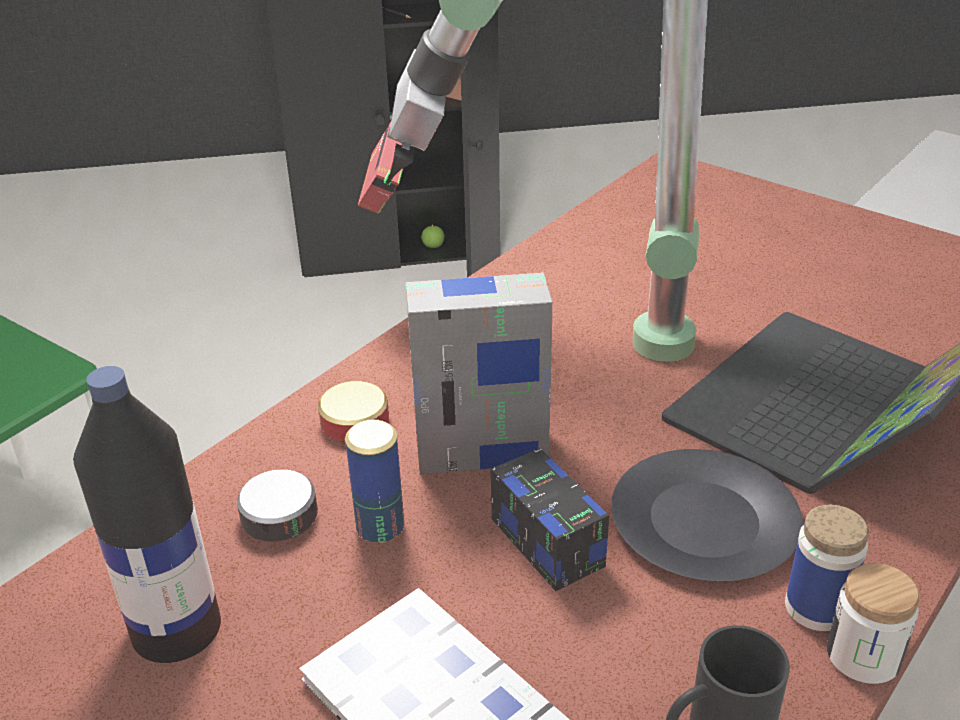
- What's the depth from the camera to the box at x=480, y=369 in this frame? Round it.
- The box at x=480, y=369 has a depth from the camera of 115 cm.
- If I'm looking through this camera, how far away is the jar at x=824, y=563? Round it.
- The jar at x=824, y=563 sits 98 cm from the camera.
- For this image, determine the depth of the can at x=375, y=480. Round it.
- The can at x=375, y=480 is at a depth of 109 cm.
